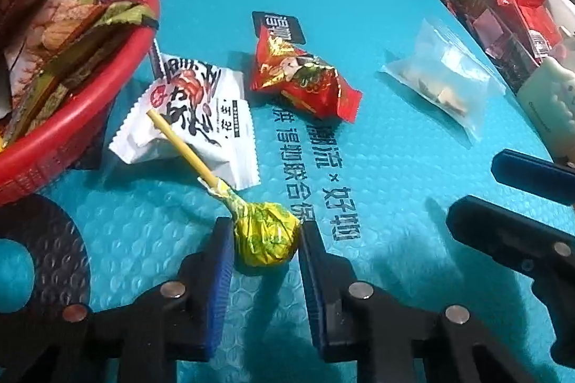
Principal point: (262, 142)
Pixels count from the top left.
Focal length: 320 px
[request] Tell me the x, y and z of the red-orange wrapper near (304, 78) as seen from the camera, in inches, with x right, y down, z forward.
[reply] [0.9, -1.5, 6.8]
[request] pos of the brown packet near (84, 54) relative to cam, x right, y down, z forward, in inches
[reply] [-2.7, -1.4, 4.3]
